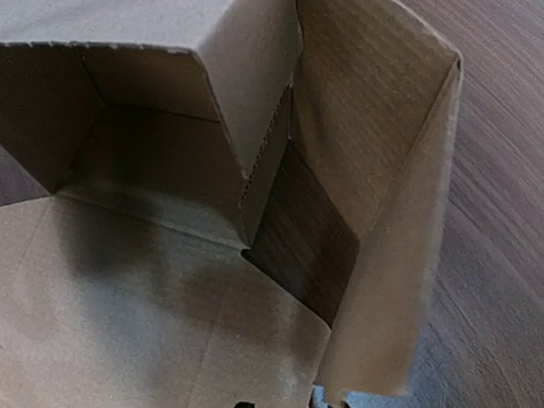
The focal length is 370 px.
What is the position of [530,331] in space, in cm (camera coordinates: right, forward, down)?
(12.3, 13.9, 6.0)

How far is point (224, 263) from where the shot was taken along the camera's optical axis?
0.518ft

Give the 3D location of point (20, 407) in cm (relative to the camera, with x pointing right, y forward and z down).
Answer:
(-12.0, 12.8, 9.4)

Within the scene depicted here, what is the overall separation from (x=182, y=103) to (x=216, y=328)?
115 mm

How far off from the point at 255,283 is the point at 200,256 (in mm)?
27

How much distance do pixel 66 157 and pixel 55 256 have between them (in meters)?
0.056

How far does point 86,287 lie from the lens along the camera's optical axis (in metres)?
0.155

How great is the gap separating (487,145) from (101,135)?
21.9 cm

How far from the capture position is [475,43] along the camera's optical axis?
8.68 inches

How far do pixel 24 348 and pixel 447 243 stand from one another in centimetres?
21.2

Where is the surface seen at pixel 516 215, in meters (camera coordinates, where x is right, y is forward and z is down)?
(0.128, 0.166, 0.005)

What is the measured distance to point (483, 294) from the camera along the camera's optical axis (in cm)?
15.0

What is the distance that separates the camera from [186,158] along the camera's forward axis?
18.3 centimetres

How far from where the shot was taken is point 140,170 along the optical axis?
0.597ft

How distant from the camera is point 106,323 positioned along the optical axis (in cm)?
14.7

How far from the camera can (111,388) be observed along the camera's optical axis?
0.437 feet

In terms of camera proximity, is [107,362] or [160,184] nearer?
[107,362]

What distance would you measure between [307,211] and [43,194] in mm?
146

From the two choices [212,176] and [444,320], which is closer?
[444,320]

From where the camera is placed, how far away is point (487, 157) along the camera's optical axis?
0.181m
